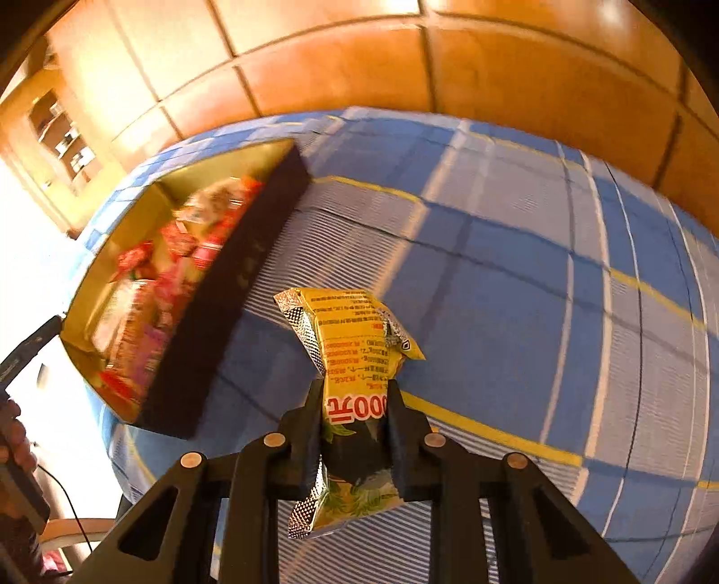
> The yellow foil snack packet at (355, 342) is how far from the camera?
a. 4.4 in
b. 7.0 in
a. 4.4 in
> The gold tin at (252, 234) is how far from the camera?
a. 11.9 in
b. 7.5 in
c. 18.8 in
b. 7.5 in
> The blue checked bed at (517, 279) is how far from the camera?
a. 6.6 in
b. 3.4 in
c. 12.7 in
a. 6.6 in
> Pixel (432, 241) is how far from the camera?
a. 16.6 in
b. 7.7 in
b. 7.7 in
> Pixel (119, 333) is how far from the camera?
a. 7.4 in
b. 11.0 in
a. 7.4 in
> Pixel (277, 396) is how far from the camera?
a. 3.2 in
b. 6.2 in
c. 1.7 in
b. 6.2 in
